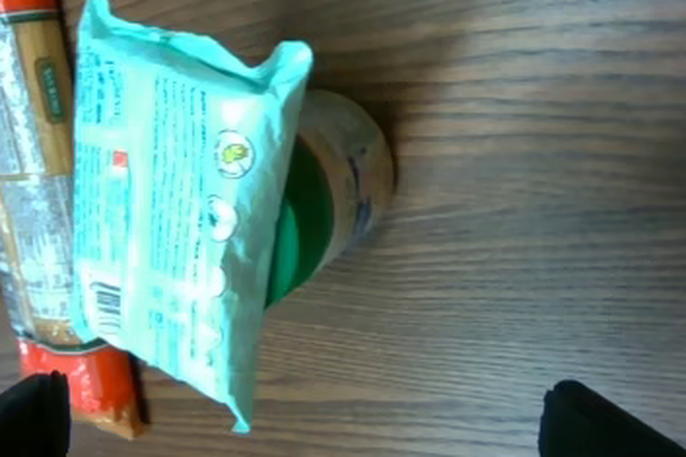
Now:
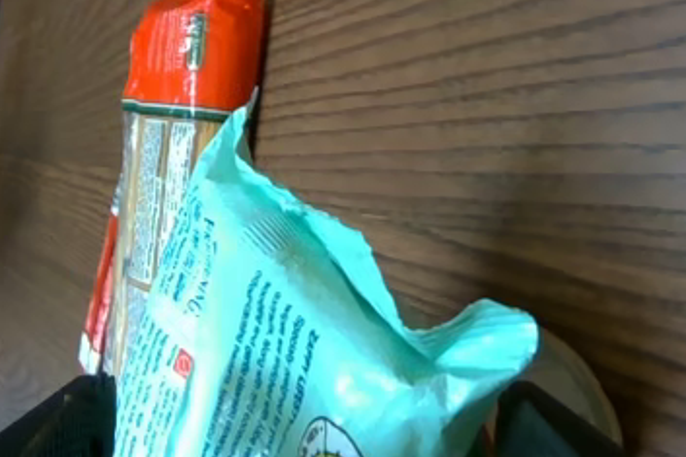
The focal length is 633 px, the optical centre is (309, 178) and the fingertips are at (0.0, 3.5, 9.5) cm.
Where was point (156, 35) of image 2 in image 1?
out of view
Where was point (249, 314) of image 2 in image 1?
[159, 102]
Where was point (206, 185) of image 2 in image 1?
[96, 43]
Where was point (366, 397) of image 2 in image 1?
[241, 109]
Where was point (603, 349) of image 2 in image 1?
[363, 90]
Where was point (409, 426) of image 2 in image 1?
[265, 116]
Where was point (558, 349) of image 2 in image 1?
[339, 99]
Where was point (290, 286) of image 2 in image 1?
[180, 75]
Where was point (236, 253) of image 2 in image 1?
[137, 72]
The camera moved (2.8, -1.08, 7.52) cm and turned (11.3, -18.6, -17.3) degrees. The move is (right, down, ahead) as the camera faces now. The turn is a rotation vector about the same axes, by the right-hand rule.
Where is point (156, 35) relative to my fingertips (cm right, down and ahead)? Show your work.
Match in image 1: out of view, so can't triangulate
Estimated depth: about 28.5 cm
Right of the camera = (x - centre x) * depth / focal length = (156 - 309) * 28.5 / 633 = -6.9 cm
Down from the camera = (y - centre y) * depth / focal length = (35 - 178) * 28.5 / 633 = -6.4 cm
From the fingertips = (right, down, depth) - fingertips = (-6.9, -6.4, 28.5) - (0.0, 3.5, 9.5) = (-6.9, -9.9, 19.0) cm
Is that point where the fingertips would close? no
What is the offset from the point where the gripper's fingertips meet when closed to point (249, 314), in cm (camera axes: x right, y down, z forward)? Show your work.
Match in image 1: (159, 102)
Lens distortion: small
Corrected for the turn = (159, 102) rotated by (-11.3, 18.6, 17.3) degrees = (375, 217)
Shift in x = 375 - 249 = 126 px
Pixels from centre = 375 - 309 = 66 px
Depth = (focal length * move right - pixels from centre * move ahead) / shift = (633 * 2.8 - 66 * 7.52) / 126 = (1772.4 - 496.32) / 126 = 1276.08 / 126 = 10.1 cm
Right of the camera = (x - centre x) * depth / focal length = (249 - 309) * 10.1 / 633 = -1.0 cm
Down from the camera = (y - centre y) * depth / focal length = (314 - 178) * 10.1 / 633 = 2.2 cm
From the fingertips = (right, down, depth) - fingertips = (-1.0, 2.2, 10.1) - (0.0, 3.5, 9.5) = (-1.0, -1.3, 0.6) cm
Is that point where the fingertips would close? maybe
